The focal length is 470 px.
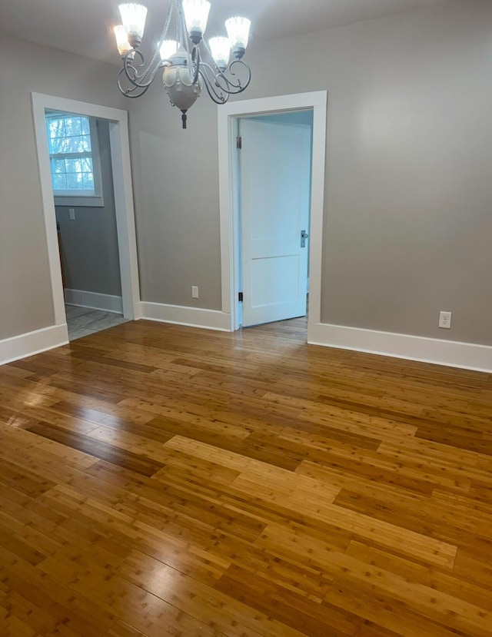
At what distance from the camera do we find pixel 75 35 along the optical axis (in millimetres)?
3668

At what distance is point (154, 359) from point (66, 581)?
7.72 feet

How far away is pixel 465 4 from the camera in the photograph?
10.3 feet

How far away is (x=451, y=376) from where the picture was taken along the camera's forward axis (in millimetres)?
3482

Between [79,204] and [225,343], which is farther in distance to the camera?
[79,204]

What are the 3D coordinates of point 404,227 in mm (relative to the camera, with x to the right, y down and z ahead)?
(1233, -711, 3670)

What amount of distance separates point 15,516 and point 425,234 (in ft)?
10.5

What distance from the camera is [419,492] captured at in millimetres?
2160

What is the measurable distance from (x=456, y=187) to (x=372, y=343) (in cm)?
138

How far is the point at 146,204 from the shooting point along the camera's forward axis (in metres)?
4.90

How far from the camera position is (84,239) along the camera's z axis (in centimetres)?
553

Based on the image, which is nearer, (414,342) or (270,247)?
(414,342)

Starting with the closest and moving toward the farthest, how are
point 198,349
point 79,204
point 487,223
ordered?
point 487,223
point 198,349
point 79,204

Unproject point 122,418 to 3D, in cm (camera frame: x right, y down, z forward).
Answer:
(-76, 62, 291)

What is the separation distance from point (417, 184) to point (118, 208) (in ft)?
9.81

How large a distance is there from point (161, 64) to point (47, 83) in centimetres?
202

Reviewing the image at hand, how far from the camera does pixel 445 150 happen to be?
11.2ft

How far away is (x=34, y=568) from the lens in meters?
1.75

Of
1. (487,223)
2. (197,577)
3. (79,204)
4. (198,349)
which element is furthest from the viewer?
(79,204)

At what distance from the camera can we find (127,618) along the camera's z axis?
60.6 inches

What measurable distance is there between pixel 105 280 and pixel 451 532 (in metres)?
4.52

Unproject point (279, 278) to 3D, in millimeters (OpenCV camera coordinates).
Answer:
(350, -418, 4941)
